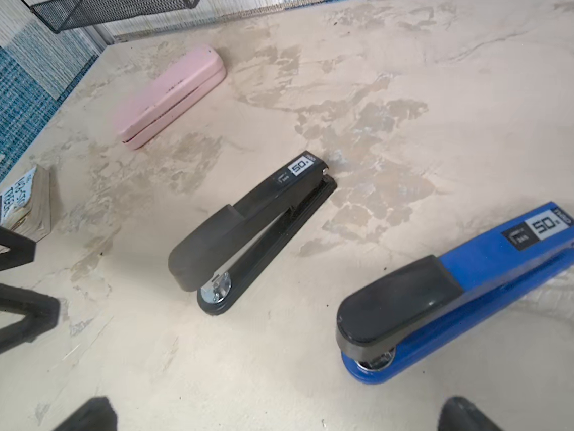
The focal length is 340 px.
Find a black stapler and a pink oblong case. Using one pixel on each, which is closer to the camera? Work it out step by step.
Black stapler: at (253, 228), depth ≈ 25.8 cm
Pink oblong case: at (170, 97), depth ≈ 43.4 cm
Comparison: 25.8 < 43.4
Closer: black stapler
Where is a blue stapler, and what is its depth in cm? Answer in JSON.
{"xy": [458, 285], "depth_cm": 17.4}
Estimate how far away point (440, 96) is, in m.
0.31
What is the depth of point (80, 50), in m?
0.71
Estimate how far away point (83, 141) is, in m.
0.53
